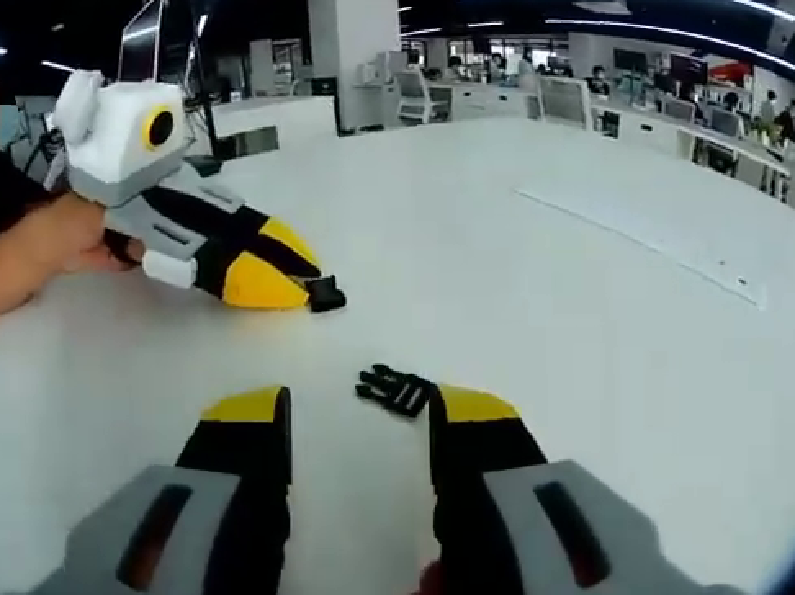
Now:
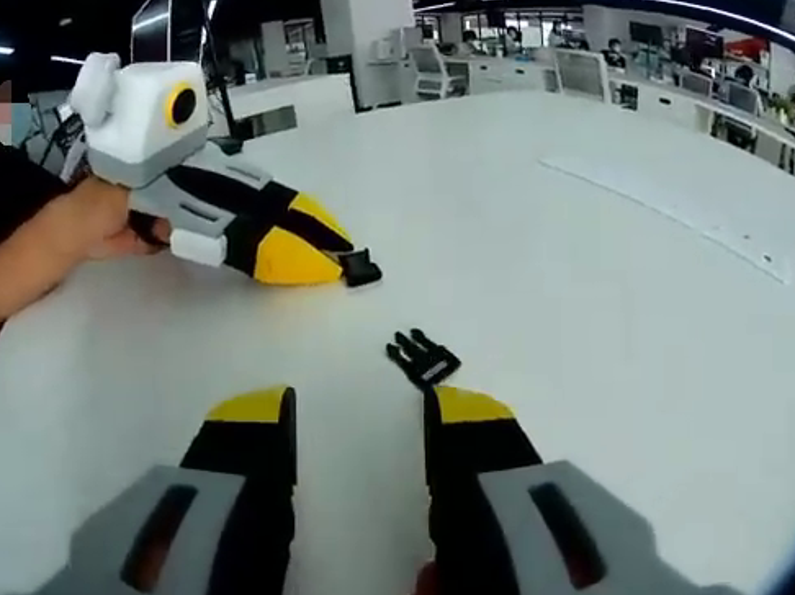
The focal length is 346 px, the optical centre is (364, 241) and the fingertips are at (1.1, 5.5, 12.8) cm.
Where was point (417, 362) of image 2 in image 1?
[390, 393]
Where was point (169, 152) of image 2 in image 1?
[145, 173]
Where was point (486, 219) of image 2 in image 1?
[460, 247]
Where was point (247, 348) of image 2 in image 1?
[217, 368]
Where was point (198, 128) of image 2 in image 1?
[175, 150]
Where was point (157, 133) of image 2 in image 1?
[135, 154]
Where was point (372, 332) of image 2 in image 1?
[337, 357]
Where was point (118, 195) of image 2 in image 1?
[94, 212]
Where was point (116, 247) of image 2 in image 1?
[91, 261]
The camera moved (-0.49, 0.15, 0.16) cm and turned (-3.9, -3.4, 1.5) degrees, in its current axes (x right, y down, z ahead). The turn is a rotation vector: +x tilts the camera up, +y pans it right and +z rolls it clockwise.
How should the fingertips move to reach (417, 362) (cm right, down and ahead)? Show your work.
Same point in image 1: (390, 393)
Lens distortion: too large to triangulate
Depth by eye ~ 14.2 cm
Right of the camera ~ 2.3 cm
Down from the camera ~ 5.2 cm
Offset = (right, down, depth) - fingertips = (2.3, 5.2, 14.2) - (1.1, 5.5, 12.8) = (1.2, -0.3, 1.4) cm
Between the fingers? maybe
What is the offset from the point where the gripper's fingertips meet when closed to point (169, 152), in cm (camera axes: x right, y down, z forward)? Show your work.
Same point in image 1: (145, 173)
Lens distortion: too large to triangulate
Depth by eye ~ 16.8 cm
Right of the camera ~ -11.0 cm
Down from the camera ~ -5.0 cm
Offset = (right, down, depth) - fingertips = (-11.0, -5.0, 16.8) - (1.1, 5.5, 12.8) = (-12.1, -10.5, 4.0) cm
Between the fingers? no
